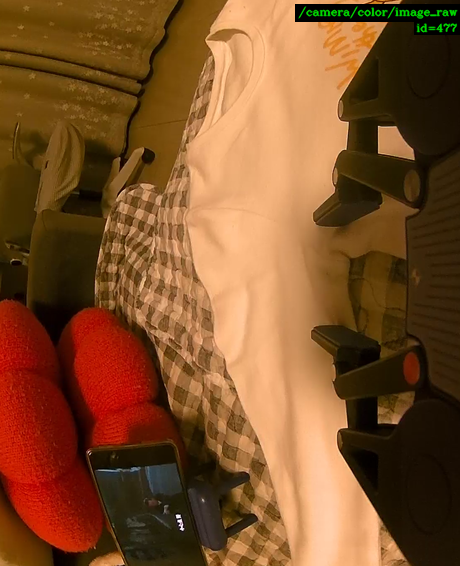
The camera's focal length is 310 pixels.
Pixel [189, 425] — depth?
~12.3 inches

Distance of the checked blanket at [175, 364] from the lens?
~12.8 inches

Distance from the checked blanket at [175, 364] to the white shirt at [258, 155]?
~9.0 inches

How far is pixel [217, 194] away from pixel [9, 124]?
~66.6 inches

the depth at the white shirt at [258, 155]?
~8.4 inches

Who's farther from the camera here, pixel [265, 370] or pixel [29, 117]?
pixel [29, 117]

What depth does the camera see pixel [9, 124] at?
~46.8 inches

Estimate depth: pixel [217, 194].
~9.7 inches

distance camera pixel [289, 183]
~7.6 inches

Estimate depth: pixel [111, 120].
~60.1 inches

